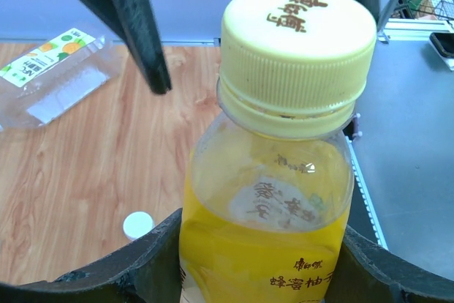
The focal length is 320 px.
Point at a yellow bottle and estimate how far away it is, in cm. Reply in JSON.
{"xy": [270, 175], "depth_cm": 8.4}
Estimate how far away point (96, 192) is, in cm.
45.4
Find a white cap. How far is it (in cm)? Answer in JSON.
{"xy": [139, 221], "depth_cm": 42.6}
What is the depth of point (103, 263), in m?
0.09
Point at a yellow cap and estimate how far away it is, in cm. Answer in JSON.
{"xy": [298, 44], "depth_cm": 5.8}
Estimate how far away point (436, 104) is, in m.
0.64
